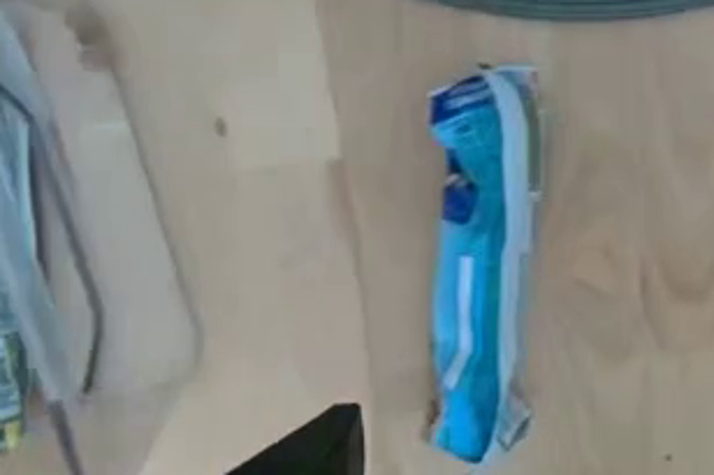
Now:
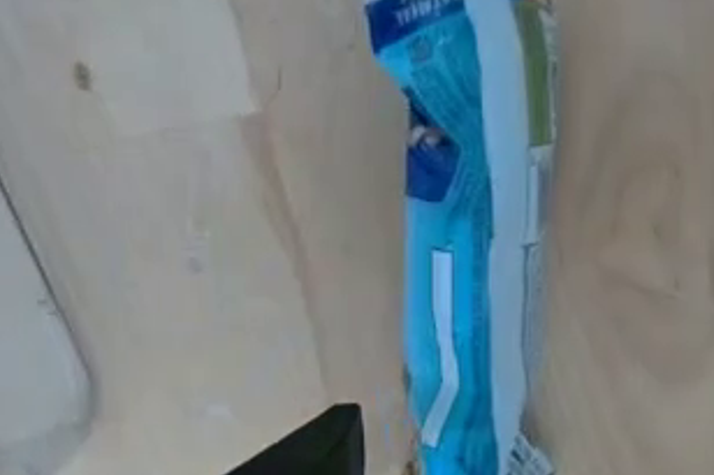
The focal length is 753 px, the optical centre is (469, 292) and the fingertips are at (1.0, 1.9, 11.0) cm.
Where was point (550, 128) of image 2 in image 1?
[541, 180]
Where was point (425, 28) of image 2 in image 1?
[467, 113]
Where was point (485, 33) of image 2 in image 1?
[507, 118]
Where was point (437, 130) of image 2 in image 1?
[466, 177]
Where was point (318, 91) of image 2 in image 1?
[382, 147]
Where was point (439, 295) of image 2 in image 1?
[462, 285]
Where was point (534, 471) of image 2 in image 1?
[516, 414]
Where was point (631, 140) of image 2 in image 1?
[591, 191]
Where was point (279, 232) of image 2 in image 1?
[346, 240]
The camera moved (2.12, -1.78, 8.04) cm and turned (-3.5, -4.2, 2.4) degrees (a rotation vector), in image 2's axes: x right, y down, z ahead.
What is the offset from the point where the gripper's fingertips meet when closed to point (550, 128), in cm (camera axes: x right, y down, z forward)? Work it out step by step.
Same point in image 1: (541, 180)
Lens distortion: small
Corrected for the turn = (541, 180) rotated by (3.5, 4.2, -2.4) degrees = (592, 127)
Parallax in x = 592 - 550 = 42 px
Pixels from centre = 592 - 469 = 123 px
Depth = (focal length * move right - pixels from centre * move ahead) / parallax = (753 * 2.12 - 123 * 8.04) / 42 = (1596.36 - 988.92) / 42 = 607.44 / 42 = 14.5 cm
Right of the camera = (x - centre x) * depth / focal length = (550 - 469) * 14.5 / 753 = 1.6 cm
Down from the camera = (y - centre y) * depth / focal length = (128 - 292) * 14.5 / 753 = -3.2 cm
From the fingertips = (right, down, depth) - fingertips = (1.6, -3.2, 14.5) - (1.0, 1.9, 11.0) = (0.6, -5.1, 3.5) cm
If I closed now, would that point be between the fingertips? no
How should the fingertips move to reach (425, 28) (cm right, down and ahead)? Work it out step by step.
Same point in image 1: (467, 113)
Lens distortion: small
Corrected for the turn = (467, 113) rotated by (3.5, 4.2, -2.4) degrees = (514, 62)
Parallax in x = 514 - 425 = 89 px
Pixels from centre = 514 - 469 = 45 px
Depth = (focal length * move right - pixels from centre * move ahead) / parallax = (753 * 2.12 - 45 * 8.04) / 89 = (1596.36 - 361.8) / 89 = 1234.56 / 89 = 13.9 cm
Right of the camera = (x - centre x) * depth / focal length = (425 - 469) * 13.9 / 753 = -0.8 cm
Down from the camera = (y - centre y) * depth / focal length = (28 - 292) * 13.9 / 753 = -4.9 cm
From the fingertips = (right, down, depth) - fingertips = (-0.8, -4.9, 13.9) - (1.0, 1.9, 11.0) = (-1.8, -6.8, 2.9) cm
If I closed now, would that point be between the fingertips? no
